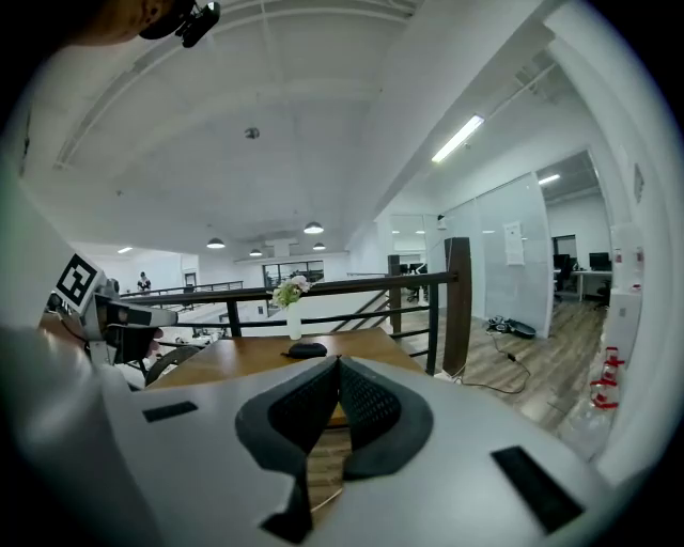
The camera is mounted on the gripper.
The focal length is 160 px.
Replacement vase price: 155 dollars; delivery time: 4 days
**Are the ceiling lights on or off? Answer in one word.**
On

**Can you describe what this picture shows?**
A wide-angle view from a gripper shows a wooden table with flowers in a vase and a dark object on it, beside a railing in a bright white office.

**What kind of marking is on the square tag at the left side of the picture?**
A black and white block pattern

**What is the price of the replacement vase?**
155 dollars

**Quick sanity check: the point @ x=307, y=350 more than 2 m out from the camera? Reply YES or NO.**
NO

